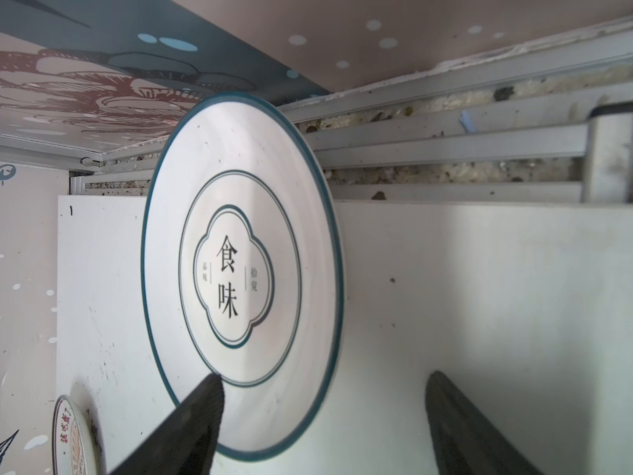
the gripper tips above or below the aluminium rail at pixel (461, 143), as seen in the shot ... Below.
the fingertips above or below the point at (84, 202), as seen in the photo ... Below.
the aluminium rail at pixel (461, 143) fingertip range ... 4.1 in.
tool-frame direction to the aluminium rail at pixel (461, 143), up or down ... Up.
